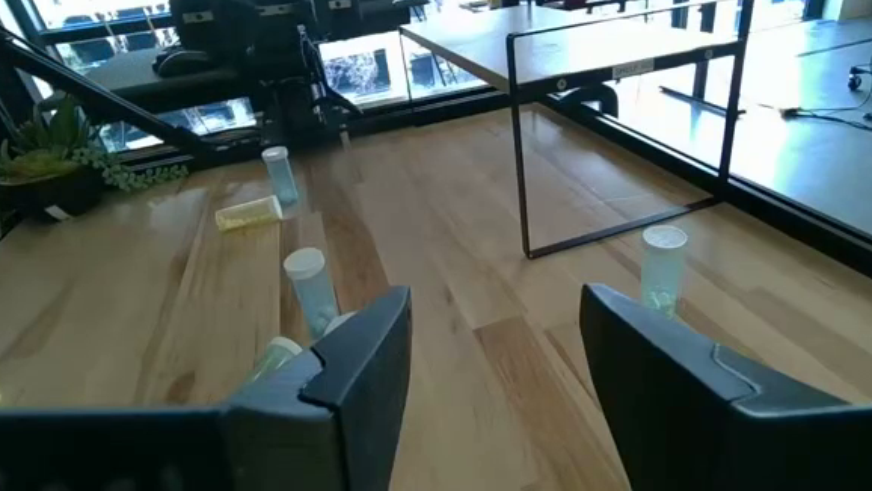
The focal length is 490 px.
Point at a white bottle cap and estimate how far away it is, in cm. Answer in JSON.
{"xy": [305, 262], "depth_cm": 33.2}
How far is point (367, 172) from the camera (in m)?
0.611
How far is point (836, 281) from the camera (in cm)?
34.4
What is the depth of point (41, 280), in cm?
46.8
